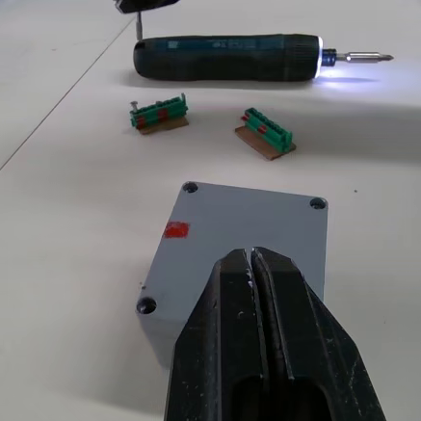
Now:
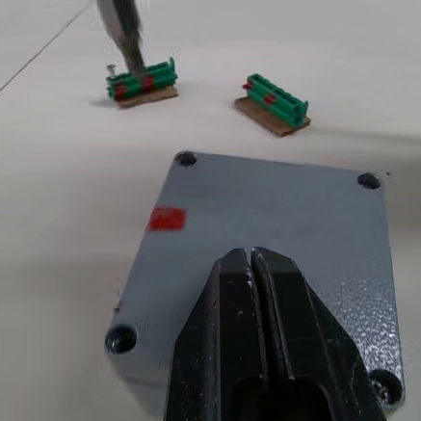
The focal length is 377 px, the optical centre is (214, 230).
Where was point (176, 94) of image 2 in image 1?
[187, 123]
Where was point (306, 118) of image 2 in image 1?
[292, 145]
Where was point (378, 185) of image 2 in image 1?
[324, 206]
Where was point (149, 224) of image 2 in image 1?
[164, 234]
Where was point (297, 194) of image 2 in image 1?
[266, 211]
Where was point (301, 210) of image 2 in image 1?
[268, 222]
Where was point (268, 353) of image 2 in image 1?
on the gripper
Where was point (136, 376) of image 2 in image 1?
[155, 327]
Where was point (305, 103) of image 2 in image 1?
[290, 133]
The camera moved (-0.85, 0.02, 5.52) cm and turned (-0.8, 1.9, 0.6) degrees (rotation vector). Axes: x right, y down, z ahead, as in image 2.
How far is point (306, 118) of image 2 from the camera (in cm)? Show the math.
Same point in image 1: (292, 145)
Lens distortion: small
Without the rotation = (292, 145) rotated by (0.8, -1.9, -0.6) degrees = (278, 139)
Disparity in x = 278 - 306 = -28 px
Pixels from centre = 278 - 214 = 64 px
Depth = (focal length · move right - pixels from centre · move ahead) / disparity = (377 · (-0.85) - 64 · 5.52) / (-28) = (-320.45 - 353.28) / (-28) = -673.73 / (-28) = 24.1 cm
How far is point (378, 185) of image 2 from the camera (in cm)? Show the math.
Same point in image 1: (324, 206)
Lens distortion: small
Without the rotation = (324, 206) rotated by (0.8, -1.9, -0.6) degrees = (310, 200)
Disparity in x = 310 - 378 = -68 px
Pixels from centre = 310 - 214 = 96 px
Depth = (focal length · move right - pixels from centre · move ahead) / disparity = (377 · (-0.85) - 96 · 5.52) / (-68) = (-320.45 - 529.92) / (-68) = -850.37 / (-68) = 12.5 cm
